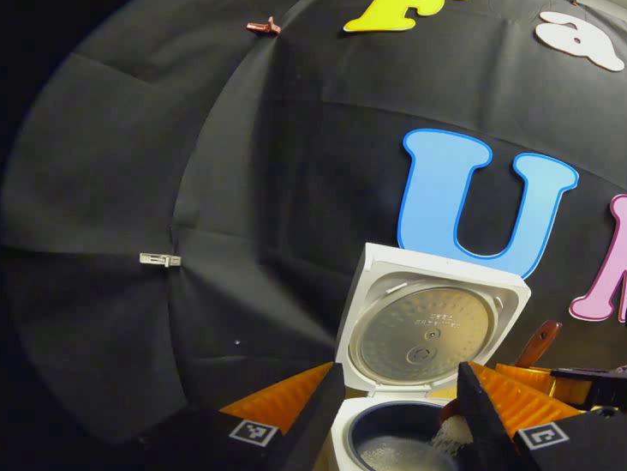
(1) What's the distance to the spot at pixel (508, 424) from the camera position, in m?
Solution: 0.054
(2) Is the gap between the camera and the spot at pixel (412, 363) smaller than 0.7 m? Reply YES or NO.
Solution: YES.
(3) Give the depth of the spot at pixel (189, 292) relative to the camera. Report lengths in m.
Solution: 0.618
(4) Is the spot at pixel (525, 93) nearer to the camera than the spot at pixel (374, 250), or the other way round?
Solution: spot at pixel (374, 250)
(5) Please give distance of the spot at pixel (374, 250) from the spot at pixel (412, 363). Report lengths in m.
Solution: 0.218
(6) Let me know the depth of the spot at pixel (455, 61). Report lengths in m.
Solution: 0.409
